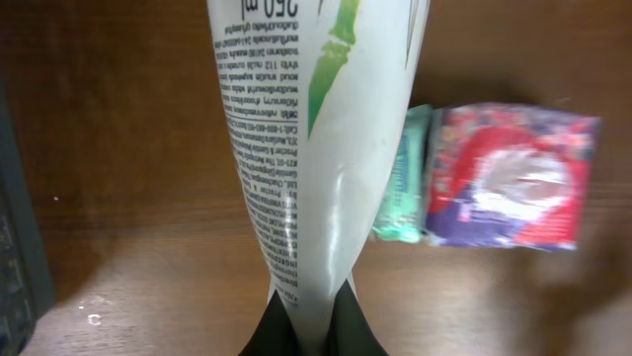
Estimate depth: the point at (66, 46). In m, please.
0.276 m
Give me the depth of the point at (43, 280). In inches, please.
11.9 in
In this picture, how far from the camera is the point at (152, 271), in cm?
32.0 cm
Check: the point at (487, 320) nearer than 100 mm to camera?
No
